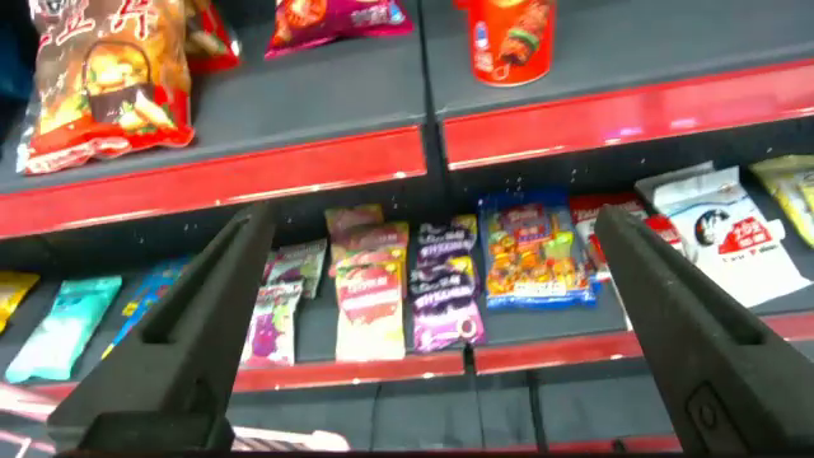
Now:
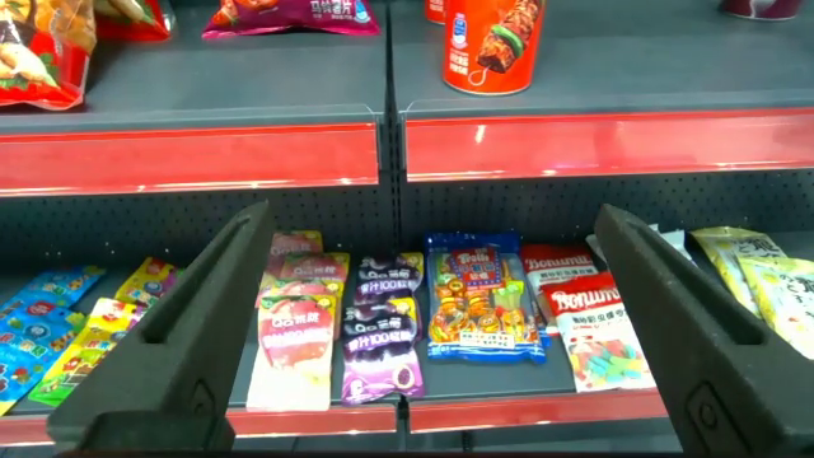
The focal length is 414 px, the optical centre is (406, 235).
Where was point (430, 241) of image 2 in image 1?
[481, 202]
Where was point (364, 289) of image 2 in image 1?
[424, 252]
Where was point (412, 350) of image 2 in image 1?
[473, 303]
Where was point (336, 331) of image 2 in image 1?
[403, 291]
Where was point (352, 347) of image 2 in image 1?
[419, 304]
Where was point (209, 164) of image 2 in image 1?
[293, 174]
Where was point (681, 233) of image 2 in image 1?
[735, 170]
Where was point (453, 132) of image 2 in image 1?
[485, 124]
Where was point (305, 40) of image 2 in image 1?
[351, 46]
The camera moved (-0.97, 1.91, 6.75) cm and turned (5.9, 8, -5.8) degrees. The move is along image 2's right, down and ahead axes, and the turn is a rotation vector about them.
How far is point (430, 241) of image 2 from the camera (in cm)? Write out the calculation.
Match in image 1: (481, 202)
Lens distortion: small
With the camera's turn undone = (481, 202) rotated by (-5.9, -8, 5.8) degrees = (423, 250)
Shift in y = 250 - 241 = 9 px, too small to triangulate
Depth by eye ≈ 72.6 cm
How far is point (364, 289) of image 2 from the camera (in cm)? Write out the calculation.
Match in image 1: (424, 252)
Lens distortion: small
With the camera's turn undone = (424, 252) rotated by (-5.9, -8, 5.8) degrees = (362, 294)
Shift in y = 294 - 289 = 5 px, too small to triangulate
Depth by eye ≈ 68.0 cm
